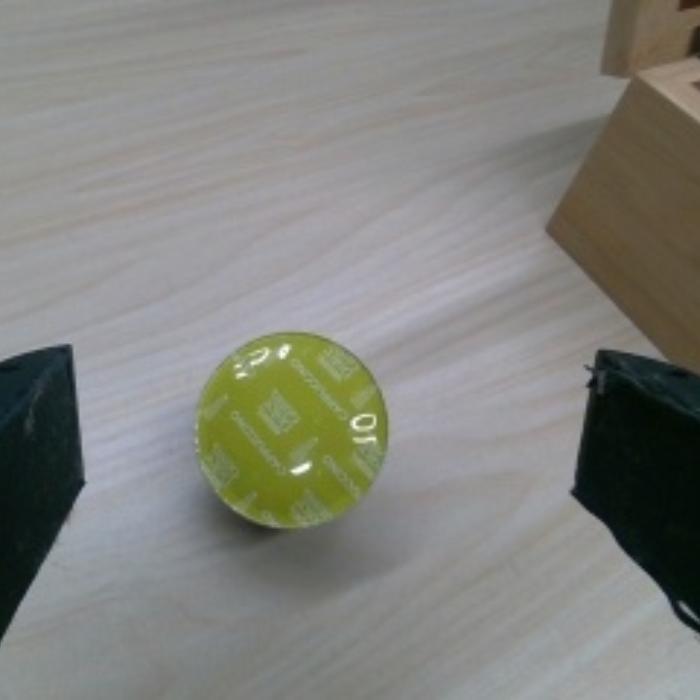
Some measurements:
Question: Teleop here, how wide is the yellow capsule @ (x=293, y=430) so I can set the jaws?
Answer: Close to 5.2 cm.

Question: The table @ (x=97, y=176) and the yellow capsule @ (x=293, y=430): distance?
Answer: About 16.5 cm apart.

Question: What's the range from the camera to the yellow capsule @ (x=293, y=430)?
Answer: It's about 16.9 cm away.

